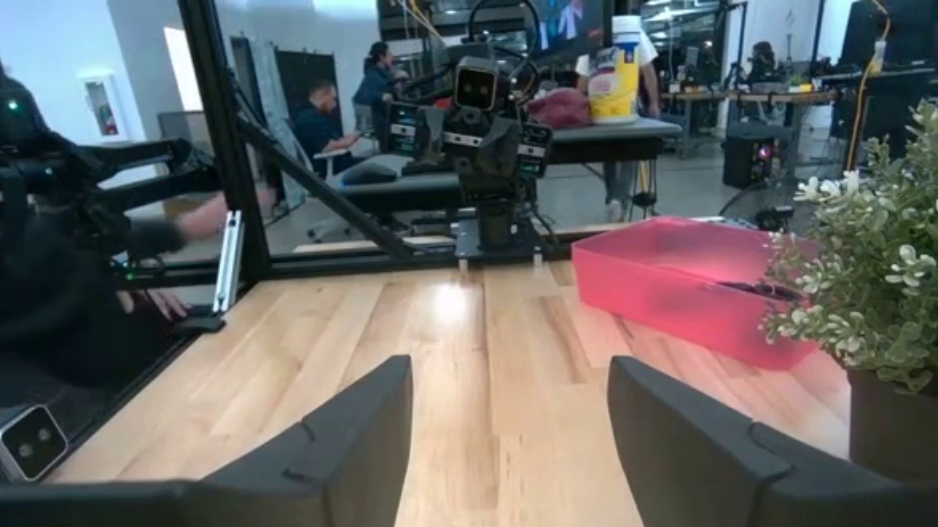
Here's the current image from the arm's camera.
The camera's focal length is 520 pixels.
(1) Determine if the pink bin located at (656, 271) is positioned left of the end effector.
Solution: nope
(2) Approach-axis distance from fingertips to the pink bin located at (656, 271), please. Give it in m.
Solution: 0.379 metres
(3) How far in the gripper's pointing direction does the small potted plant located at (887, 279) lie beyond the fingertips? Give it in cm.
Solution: 12.2 centimetres
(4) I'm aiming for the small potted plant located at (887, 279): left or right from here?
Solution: right
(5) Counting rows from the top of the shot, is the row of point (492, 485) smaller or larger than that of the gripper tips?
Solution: larger
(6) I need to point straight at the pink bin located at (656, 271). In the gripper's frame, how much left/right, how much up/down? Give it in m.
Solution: right: 0.173 metres and down: 0.102 metres
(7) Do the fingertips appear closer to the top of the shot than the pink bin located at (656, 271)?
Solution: nope
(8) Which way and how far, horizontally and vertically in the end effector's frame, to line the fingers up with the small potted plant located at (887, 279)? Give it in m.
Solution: right: 0.179 metres and down: 0.020 metres
